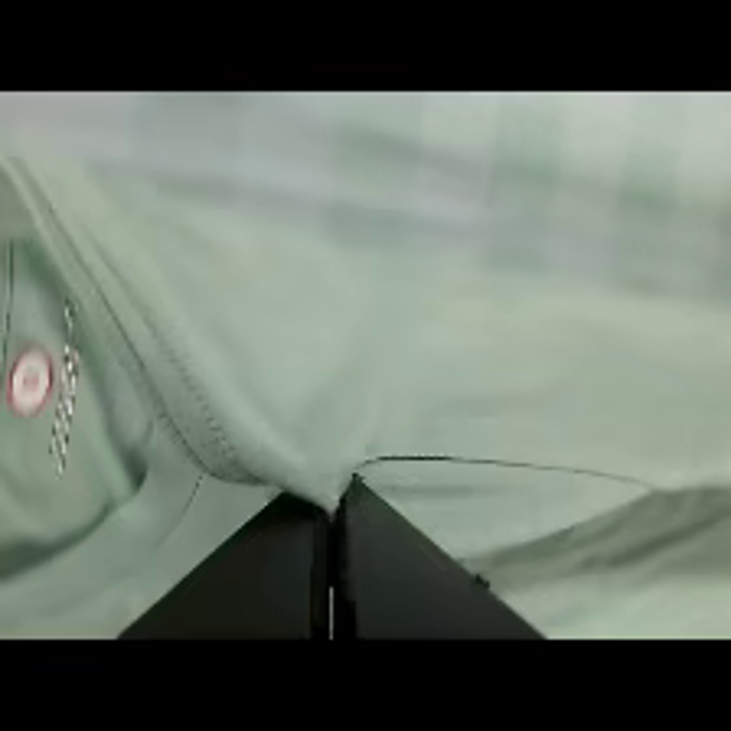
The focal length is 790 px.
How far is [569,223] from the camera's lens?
0.38m

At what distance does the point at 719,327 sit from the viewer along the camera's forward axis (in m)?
0.44

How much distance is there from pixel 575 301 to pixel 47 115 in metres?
0.25

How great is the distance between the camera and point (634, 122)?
392 millimetres

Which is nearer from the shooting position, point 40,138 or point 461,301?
point 40,138

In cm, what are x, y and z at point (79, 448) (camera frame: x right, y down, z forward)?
(-9.4, 2.5, 28.2)

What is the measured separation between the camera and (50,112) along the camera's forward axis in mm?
262

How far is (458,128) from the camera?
34.2 centimetres

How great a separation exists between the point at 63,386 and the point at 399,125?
17.2 cm

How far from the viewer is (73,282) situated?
27.1cm

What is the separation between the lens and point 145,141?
0.28 metres

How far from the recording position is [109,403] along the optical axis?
28.5 centimetres

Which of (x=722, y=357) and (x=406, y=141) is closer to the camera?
(x=406, y=141)

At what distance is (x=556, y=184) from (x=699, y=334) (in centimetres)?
13.1

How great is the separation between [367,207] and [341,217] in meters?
0.01

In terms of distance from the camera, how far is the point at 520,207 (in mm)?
363

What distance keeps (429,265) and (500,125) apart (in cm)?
7.3

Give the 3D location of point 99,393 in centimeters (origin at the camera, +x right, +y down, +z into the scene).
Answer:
(-8.7, 0.5, 28.2)

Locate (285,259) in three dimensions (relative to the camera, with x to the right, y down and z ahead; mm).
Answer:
(-22, -47, 313)

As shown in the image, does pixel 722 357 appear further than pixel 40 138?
Yes

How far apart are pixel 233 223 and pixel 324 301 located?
50mm
